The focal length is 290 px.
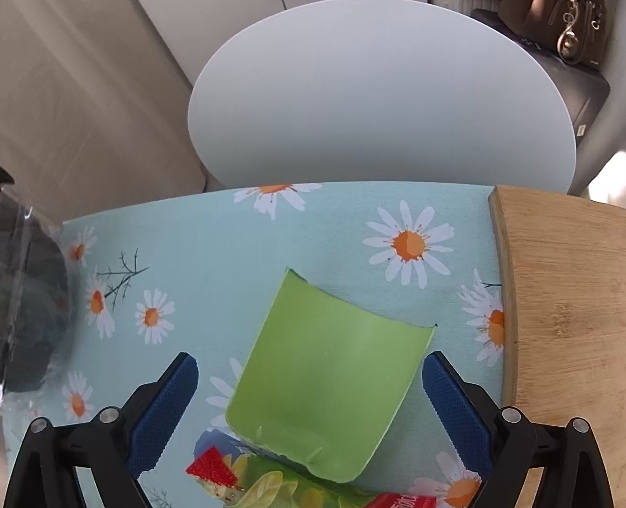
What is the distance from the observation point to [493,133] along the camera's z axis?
201mm

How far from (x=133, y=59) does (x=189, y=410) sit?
43.02 inches

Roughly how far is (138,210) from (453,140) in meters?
0.289

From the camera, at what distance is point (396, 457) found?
0.121 metres

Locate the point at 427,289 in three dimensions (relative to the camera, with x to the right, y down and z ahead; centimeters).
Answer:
(6.5, 1.9, 15.3)

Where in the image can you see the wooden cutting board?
(588, 339)

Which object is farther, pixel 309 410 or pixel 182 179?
pixel 182 179

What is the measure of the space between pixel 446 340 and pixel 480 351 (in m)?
0.022

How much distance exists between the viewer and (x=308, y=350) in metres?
0.134

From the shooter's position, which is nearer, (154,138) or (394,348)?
(394,348)

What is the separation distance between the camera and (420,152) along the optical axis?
0.807 ft

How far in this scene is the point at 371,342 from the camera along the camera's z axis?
5.42 inches

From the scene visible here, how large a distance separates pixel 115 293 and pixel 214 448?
164mm

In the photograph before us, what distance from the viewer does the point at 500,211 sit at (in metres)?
0.146

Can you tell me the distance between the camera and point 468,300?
5.73 inches

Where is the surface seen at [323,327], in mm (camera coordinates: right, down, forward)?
(5, 37, 143)

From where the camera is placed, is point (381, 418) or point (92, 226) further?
point (92, 226)

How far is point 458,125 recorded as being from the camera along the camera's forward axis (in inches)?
8.40
